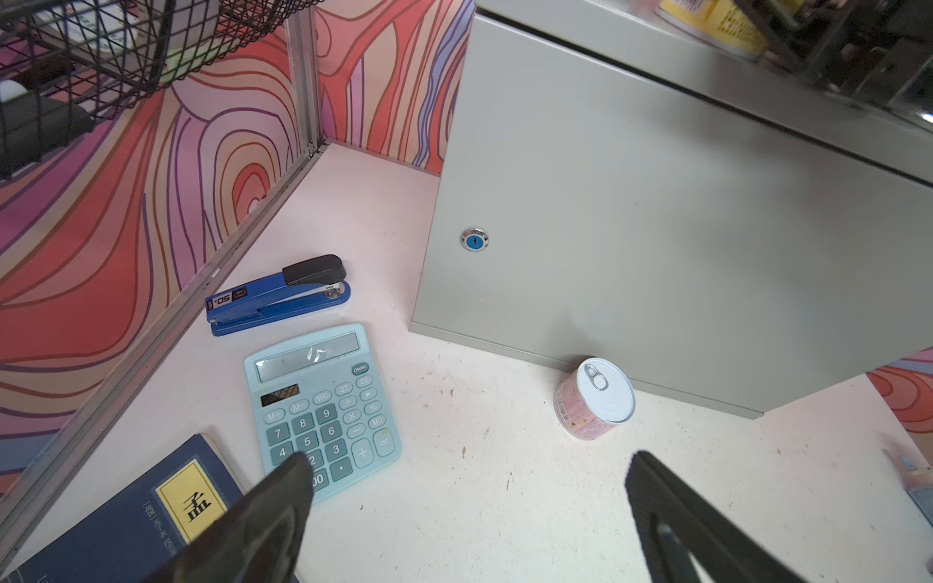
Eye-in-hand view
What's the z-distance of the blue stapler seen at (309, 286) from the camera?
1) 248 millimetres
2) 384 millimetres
2) 384 millimetres
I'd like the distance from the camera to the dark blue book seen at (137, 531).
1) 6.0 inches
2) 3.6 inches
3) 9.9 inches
3) 9.9 inches
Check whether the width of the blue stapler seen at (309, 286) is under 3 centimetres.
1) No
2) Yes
1) No
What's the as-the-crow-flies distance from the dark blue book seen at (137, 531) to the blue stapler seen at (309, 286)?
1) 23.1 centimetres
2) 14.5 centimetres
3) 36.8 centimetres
1) 23.1 centimetres
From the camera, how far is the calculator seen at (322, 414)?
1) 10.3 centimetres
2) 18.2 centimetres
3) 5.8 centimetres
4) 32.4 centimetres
4) 32.4 centimetres
